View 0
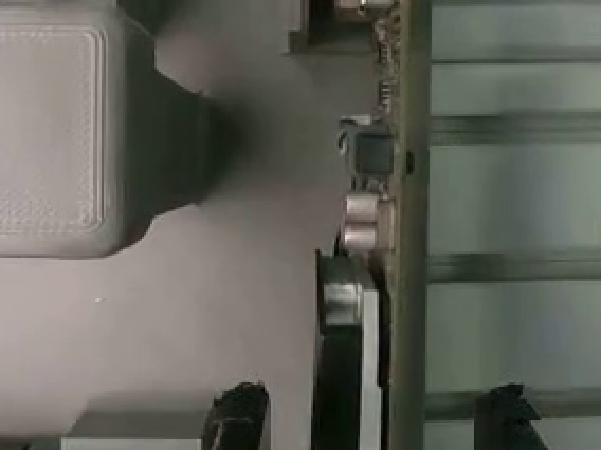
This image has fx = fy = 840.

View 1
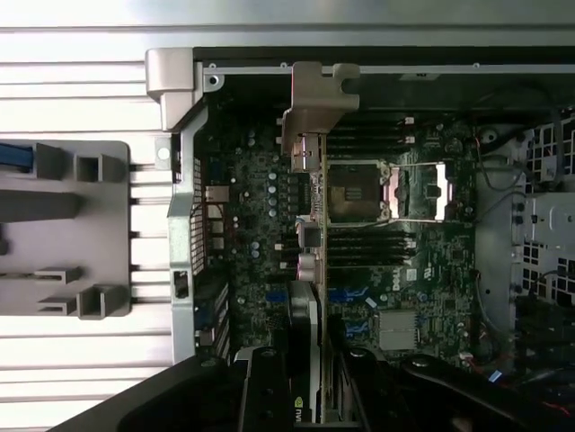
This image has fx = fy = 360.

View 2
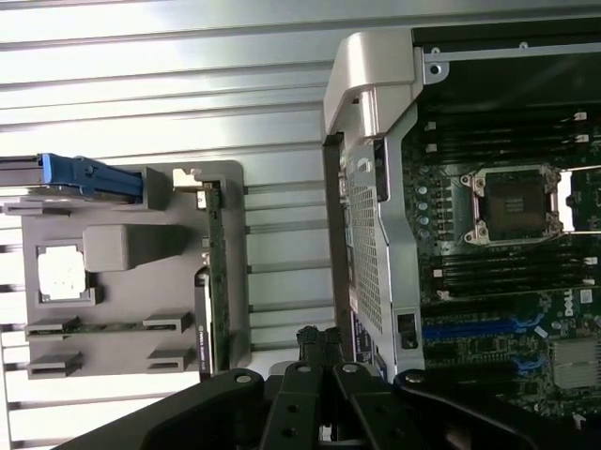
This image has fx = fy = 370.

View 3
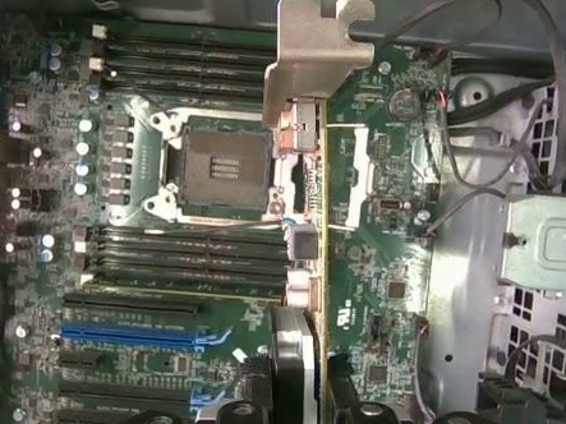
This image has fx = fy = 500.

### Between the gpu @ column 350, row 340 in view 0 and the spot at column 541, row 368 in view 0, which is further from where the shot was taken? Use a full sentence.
Depth comparison of the spot at column 541, row 368 in view 0 and the gpu @ column 350, row 340 in view 0: the farther is the spot at column 541, row 368 in view 0.

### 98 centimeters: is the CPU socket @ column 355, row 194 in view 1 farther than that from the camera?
No.

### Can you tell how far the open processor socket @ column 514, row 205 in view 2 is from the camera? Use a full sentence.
The camera sees the open processor socket @ column 514, row 205 in view 2 at a depth of 35.3 centimeters.

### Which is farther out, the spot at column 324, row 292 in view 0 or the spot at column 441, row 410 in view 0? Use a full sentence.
Comparing how far the spot at column 324, row 292 in view 0 and the spot at column 441, row 410 in view 0 are from the camera, the farther is the spot at column 441, row 410 in view 0.

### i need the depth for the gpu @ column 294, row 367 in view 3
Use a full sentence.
The gpu @ column 294, row 367 in view 3 is at a depth of 13.6 centimeters.

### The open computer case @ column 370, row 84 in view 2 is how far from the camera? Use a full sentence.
From where the picture was taken, the open computer case @ column 370, row 84 in view 2 is about 20.4 centimeters away.

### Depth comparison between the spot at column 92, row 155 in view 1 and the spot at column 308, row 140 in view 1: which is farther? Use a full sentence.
Given the spot at column 92, row 155 in view 1 and the spot at column 308, row 140 in view 1, the farther one from the lens is the spot at column 92, row 155 in view 1.

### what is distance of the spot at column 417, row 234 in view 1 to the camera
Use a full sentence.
The image puts the spot at column 417, row 234 in view 1 at a depth of 40.6 centimeters.

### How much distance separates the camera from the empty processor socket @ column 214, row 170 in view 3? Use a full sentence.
The depth of the empty processor socket @ column 214, row 170 in view 3 is 33.1 centimeters.

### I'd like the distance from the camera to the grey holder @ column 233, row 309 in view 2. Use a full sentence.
The depth at the grey holder @ column 233, row 309 in view 2 is 36.7 centimeters.

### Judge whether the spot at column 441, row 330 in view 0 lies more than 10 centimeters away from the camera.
Yes.

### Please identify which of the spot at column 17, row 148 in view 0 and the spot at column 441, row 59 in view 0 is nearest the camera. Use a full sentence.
Of the spot at column 17, row 148 in view 0 and the spot at column 441, row 59 in view 0, the shallower in depth is the spot at column 17, row 148 in view 0.

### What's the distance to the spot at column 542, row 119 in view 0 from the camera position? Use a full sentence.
The distance between the camera and the spot at column 542, row 119 in view 0 comes out to 23.6 centimeters.

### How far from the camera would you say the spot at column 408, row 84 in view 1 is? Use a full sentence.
The depth at the spot at column 408, row 84 in view 1 is 30.7 centimeters.

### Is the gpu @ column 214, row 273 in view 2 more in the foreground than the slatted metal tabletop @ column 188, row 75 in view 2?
Yes.

